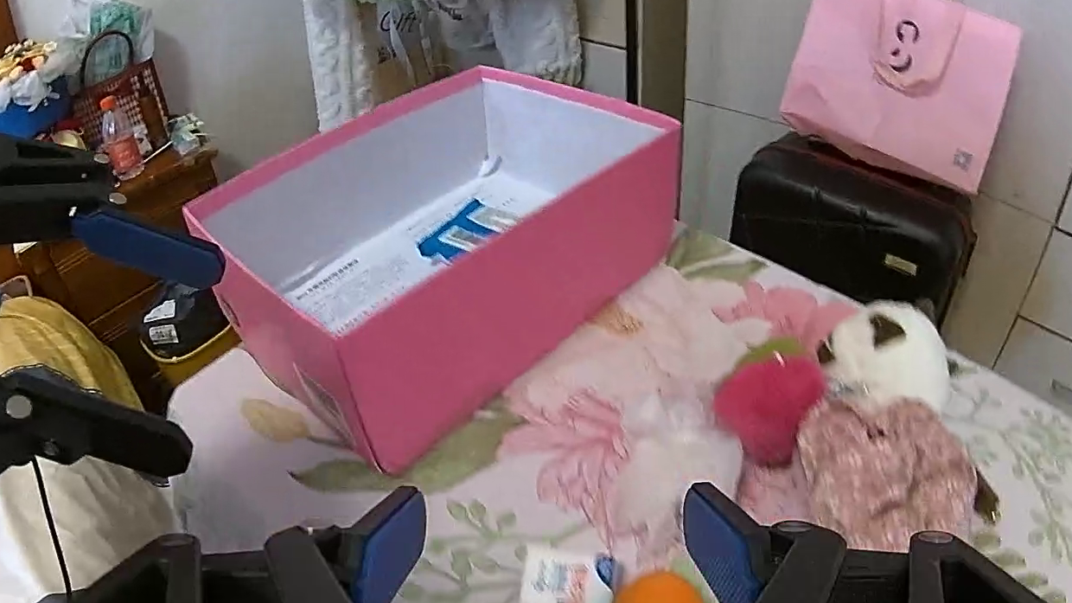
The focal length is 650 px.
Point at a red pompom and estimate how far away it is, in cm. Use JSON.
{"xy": [765, 402], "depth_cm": 31.8}
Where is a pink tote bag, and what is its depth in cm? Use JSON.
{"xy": [899, 73], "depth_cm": 73.6}
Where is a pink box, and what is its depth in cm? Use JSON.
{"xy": [410, 370], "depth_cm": 32.3}
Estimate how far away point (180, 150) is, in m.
1.093
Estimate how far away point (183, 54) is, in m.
1.258
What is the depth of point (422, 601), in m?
0.300
